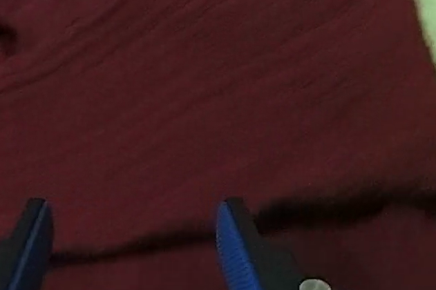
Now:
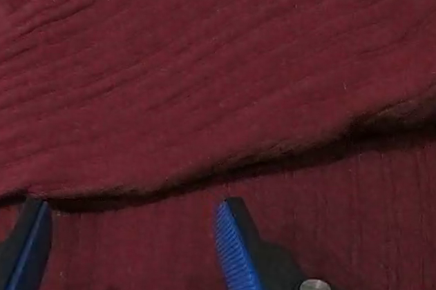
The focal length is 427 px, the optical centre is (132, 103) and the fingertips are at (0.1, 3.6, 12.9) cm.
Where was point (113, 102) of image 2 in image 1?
[75, 167]
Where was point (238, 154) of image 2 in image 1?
[191, 223]
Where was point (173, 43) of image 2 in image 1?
[129, 112]
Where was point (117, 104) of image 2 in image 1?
[79, 169]
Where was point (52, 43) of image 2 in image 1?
[18, 107]
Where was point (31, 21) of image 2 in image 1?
out of view
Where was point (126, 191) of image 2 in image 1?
[91, 252]
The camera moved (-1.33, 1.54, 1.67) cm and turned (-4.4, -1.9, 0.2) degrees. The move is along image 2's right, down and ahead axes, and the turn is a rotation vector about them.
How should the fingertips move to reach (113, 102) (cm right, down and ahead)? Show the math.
Match in image 1: (75, 167)
Lens distortion: small
Corrected for the turn = (75, 167) rotated by (4.4, 1.9, -0.2) degrees = (90, 134)
Disparity in y = 134 - 102 = 32 px
Pixels from centre = 134 - 103 = 31 px
Depth = (focal length · move down - pixels from centre · move ahead) / disparity = (427 · 1.54 - 31 · 1.67) / 32 = (657.58 - 51.77) / 32 = 605.81 / 32 = 18.9 cm
Right of the camera = (x - centre x) · depth / focal length = (113 - 132) · 18.9 / 427 = -0.8 cm
Down from the camera = (y - centre y) · depth / focal length = (102 - 103) · 18.9 / 427 = 0.0 cm
Offset = (right, down, depth) - fingertips = (-0.8, 0.0, 18.9) - (0.1, 3.6, 12.9) = (-0.9, -3.6, 6.0) cm
Between the fingers? no
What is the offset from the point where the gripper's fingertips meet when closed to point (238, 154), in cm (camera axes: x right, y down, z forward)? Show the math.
Match in image 1: (191, 223)
Lens distortion: small
Corrected for the turn = (191, 223) rotated by (4.4, 1.9, -0.2) degrees = (205, 189)
Disparity in y = 189 - 154 = 35 px
Pixels from centre = 189 - 103 = 86 px
Depth = (focal length · move down - pixels from centre · move ahead) / disparity = (427 · 1.54 - 86 · 1.67) / 35 = (657.58 - 143.62) / 35 = 513.96 / 35 = 14.7 cm
Right of the camera ≈ 3.8 cm
Down from the camera ≈ 1.8 cm
Offset = (right, down, depth) - fingertips = (3.8, 1.8, 14.7) - (0.1, 3.6, 12.9) = (3.7, -1.8, 1.8) cm
Between the fingers? no
